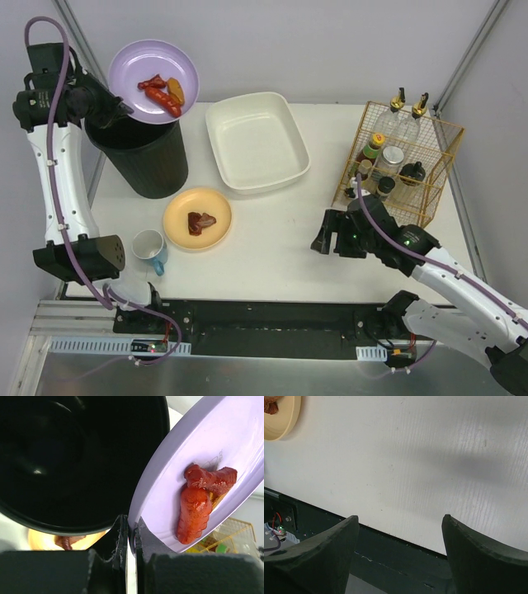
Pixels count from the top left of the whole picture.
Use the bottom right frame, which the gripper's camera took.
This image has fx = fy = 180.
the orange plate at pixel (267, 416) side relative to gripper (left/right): left
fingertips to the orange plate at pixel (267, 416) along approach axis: 27.5 centimeters
